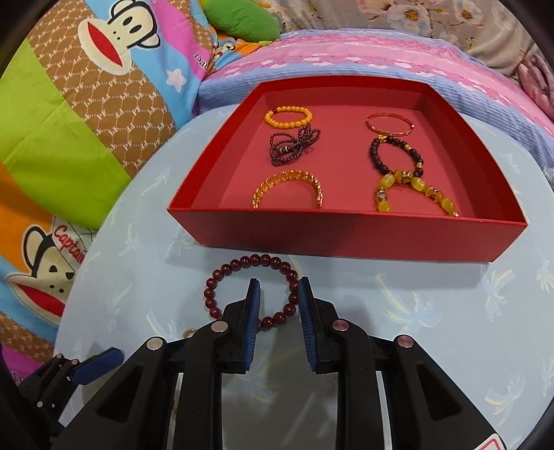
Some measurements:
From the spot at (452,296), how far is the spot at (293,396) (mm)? 118
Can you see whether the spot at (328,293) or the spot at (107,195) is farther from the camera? spot at (107,195)
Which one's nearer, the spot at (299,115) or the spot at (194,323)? spot at (194,323)
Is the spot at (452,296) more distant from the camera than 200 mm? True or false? False.
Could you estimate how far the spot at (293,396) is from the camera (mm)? 97
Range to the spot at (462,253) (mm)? 100
